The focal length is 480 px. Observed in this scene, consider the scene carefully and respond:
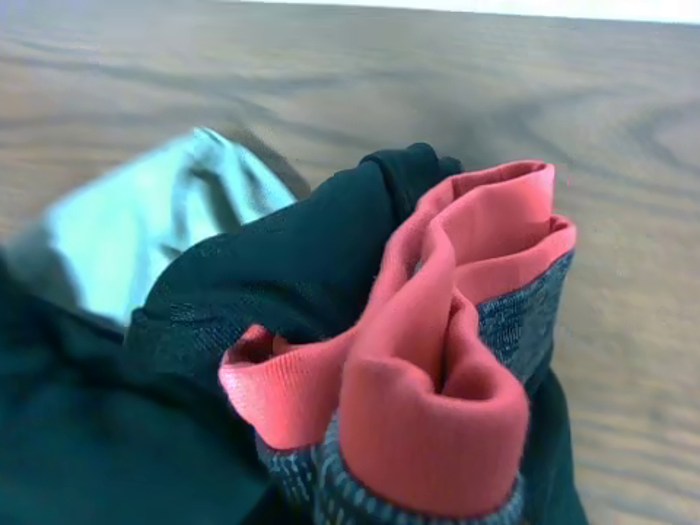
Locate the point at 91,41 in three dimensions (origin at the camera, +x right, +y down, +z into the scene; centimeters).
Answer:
(-20.9, -17.9, 39.6)

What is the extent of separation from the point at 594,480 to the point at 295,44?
35.4 cm

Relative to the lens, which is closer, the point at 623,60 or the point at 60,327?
the point at 60,327

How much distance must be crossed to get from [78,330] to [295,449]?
0.632 ft

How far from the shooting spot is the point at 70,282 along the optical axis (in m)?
0.262

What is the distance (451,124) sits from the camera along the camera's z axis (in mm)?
324

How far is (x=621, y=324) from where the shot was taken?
265 mm

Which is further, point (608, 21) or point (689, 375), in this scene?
point (608, 21)

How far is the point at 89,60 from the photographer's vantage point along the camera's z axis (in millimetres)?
390

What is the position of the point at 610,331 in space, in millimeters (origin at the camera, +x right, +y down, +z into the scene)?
(152, 40, 264)

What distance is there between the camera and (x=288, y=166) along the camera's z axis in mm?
330

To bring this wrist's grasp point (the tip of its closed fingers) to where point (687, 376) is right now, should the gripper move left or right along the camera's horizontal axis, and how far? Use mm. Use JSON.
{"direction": "right", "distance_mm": 183}

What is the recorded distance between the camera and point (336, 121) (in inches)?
13.29

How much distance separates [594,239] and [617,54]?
0.477 feet

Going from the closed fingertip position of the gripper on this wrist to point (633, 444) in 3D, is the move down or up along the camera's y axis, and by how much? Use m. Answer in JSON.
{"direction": "down", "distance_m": 0.065}

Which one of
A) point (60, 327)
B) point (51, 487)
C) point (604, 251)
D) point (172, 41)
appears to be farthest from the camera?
point (172, 41)

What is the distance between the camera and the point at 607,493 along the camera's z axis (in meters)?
0.239

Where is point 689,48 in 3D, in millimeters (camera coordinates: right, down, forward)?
(240, -151, 316)

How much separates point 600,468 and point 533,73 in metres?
0.259

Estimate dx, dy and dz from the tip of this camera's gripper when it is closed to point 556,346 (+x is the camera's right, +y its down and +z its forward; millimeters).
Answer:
(114, 15, 171)

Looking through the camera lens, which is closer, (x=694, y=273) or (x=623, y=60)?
(x=694, y=273)

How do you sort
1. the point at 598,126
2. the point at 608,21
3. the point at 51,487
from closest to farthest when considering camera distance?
the point at 51,487, the point at 598,126, the point at 608,21

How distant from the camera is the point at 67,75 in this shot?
38.8 cm

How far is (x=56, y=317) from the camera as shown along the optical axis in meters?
0.240

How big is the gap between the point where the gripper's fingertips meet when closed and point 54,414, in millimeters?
168

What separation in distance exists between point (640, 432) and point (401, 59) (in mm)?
290

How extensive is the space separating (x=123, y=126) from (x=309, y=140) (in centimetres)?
14.4
